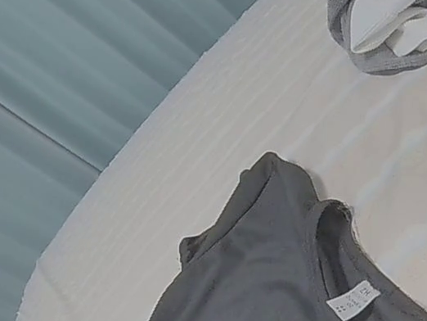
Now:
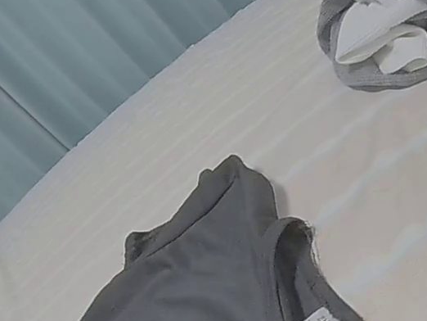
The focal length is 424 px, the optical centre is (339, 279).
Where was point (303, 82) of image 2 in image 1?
[322, 74]
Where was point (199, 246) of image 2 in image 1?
[248, 238]
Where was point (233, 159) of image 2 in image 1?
[269, 156]
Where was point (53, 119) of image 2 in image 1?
[82, 145]
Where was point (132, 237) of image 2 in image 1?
[185, 243]
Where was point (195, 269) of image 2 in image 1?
[251, 262]
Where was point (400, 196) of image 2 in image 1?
out of view
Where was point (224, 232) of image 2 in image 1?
[272, 224]
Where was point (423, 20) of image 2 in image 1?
out of view
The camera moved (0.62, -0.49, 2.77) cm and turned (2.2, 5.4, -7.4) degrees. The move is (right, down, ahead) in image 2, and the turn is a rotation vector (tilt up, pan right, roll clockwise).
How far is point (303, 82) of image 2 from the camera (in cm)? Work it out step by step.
In image 1: (322, 74)
Lens distortion: too large to triangulate
Depth by eye ~ 47.8 cm
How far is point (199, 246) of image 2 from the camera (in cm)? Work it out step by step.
In image 1: (248, 238)
Lens distortion: too large to triangulate
Depth by eye ~ 35.7 cm
